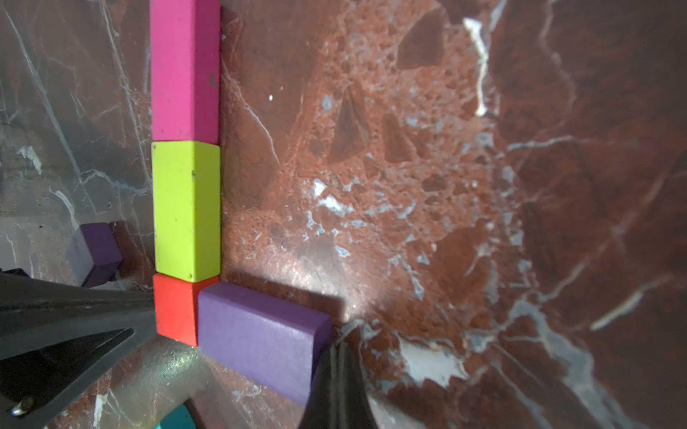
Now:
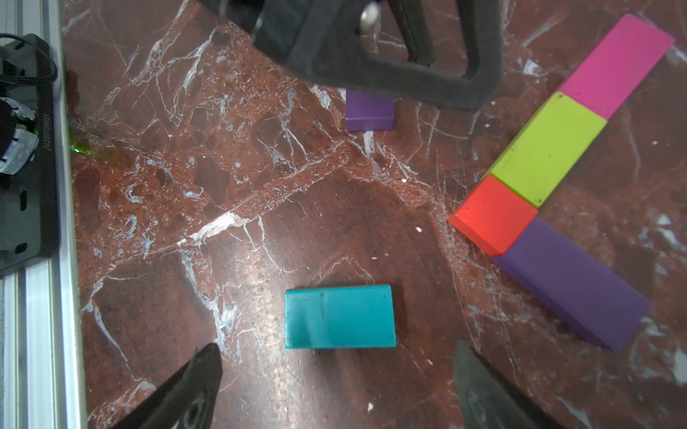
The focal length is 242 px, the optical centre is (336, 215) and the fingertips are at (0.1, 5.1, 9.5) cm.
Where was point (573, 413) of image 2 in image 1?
out of view
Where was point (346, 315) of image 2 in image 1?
out of view
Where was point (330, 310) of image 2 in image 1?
out of view
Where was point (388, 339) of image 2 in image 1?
out of view
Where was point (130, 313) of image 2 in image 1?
out of view
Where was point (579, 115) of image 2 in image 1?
[172, 155]
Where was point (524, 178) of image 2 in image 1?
[173, 258]
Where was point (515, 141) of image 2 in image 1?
[154, 223]
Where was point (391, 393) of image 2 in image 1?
out of view
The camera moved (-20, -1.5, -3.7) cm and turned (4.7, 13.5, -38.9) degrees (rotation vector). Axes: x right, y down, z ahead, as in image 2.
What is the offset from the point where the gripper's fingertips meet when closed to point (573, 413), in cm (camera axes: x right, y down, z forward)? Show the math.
In image 1: out of view, so can't triangulate
Estimated depth ≈ 12.1 cm
Right of the camera ≈ 11.9 cm
Down from the camera ≈ 9.3 cm
From the fingertips = (right, down, depth) − fingertips = (11.9, 9.3, 12.1) − (0.1, 5.1, 9.5) = (11.8, 4.2, 2.6) cm
Between the fingers? no
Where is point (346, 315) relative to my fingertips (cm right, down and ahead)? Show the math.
In image 1: out of view, so can't triangulate
Estimated depth ≈ 13.1 cm
Right of the camera ≈ 0.6 cm
Down from the camera ≈ 5.0 cm
From the fingertips = (right, down, depth) − fingertips = (0.6, 5.0, 13.1) − (0.1, 5.1, 9.5) = (0.5, -0.1, 3.6) cm
Between the fingers? no
